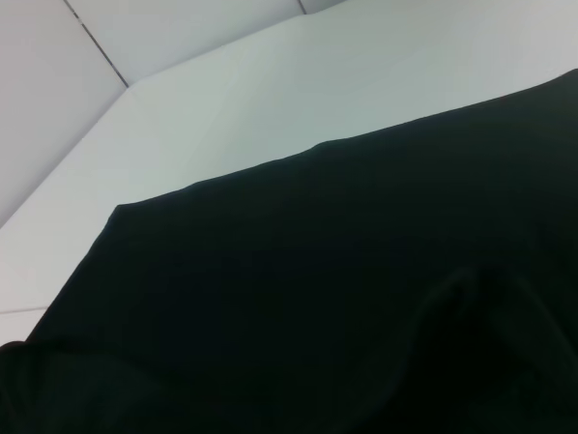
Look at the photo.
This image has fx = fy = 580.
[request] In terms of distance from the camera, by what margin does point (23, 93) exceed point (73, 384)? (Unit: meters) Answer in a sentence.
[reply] The distance from the camera to point (23, 93) exceeds that to point (73, 384) by 0.508 m.
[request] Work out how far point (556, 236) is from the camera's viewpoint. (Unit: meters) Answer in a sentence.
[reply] From where the picture was taken, point (556, 236) is about 0.358 m away.
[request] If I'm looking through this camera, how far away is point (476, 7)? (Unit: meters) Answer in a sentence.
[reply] The photo places point (476, 7) at a depth of 0.663 m.
